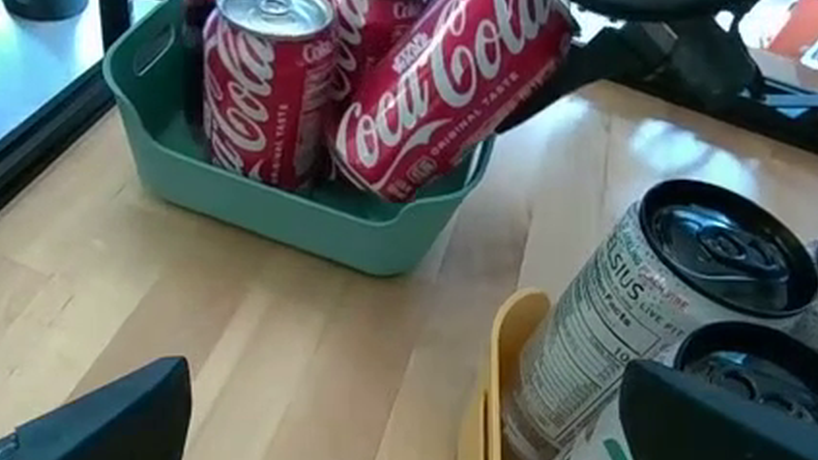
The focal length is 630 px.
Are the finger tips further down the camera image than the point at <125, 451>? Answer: no
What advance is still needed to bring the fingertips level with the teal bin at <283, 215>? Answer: roughly 23.5 centimetres
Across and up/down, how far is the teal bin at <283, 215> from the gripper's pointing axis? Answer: left by 3.6 centimetres; down by 2.8 centimetres
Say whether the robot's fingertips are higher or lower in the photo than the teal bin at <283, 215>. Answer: lower
